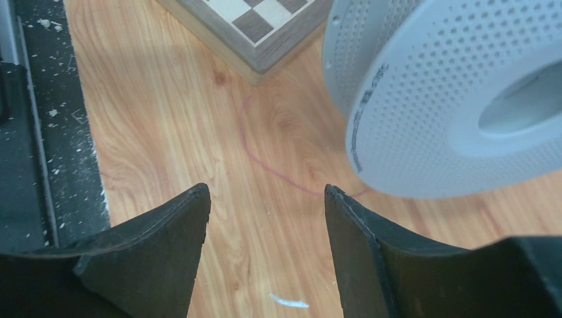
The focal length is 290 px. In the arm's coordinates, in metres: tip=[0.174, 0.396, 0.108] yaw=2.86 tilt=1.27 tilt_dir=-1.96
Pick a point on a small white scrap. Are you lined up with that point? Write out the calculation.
Small white scrap: pixel (299, 304)
Going straight down, the gripper lands at: (235, 220)
Gap right in the image: about 0.055 m
Gap up in the image: about -0.065 m
Image right, in the arm's axes = (cos(yaw), sin(yaw)) = (cos(2.86), sin(2.86)) = (-0.961, 0.278)
Image up, in the arm's axes = (-sin(yaw), cos(yaw)) = (-0.278, -0.961)
Move = gap right * image right + gap up * image up = 0.055 * (-0.961, 0.278) + (-0.065) * (-0.278, -0.961) = (-0.035, 0.078) m
Goal = tip + move = (0.174, 0.396) + (-0.035, 0.078) = (0.139, 0.474) m
Distance to move = sqrt((-0.035)^2 + 0.078^2) = 0.085 m
Lined up (within 0.02 m)? 0.085 >= 0.02, so no
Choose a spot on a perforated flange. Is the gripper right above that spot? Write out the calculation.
Perforated flange: pixel (445, 92)
Going straight down, the gripper lands at: (235, 220)
Gap right in the image: about 0.067 m
Gap up in the image: about 0.036 m
Image right, in the arm's axes = (cos(yaw), sin(yaw)) = (cos(2.86), sin(2.86)) = (-0.961, 0.278)
Image up, in the arm's axes = (-sin(yaw), cos(yaw)) = (-0.278, -0.961)
Move = gap right * image right + gap up * image up = 0.067 * (-0.961, 0.278) + 0.036 * (-0.278, -0.961) = (-0.074, -0.016) m
Goal = tip + move = (0.174, 0.396) + (-0.074, -0.016) = (0.100, 0.380) m
Distance to move = sqrt((-0.074)^2 + (-0.016)^2) = 0.076 m
Lined up (within 0.02 m)? 0.076 >= 0.02, so no
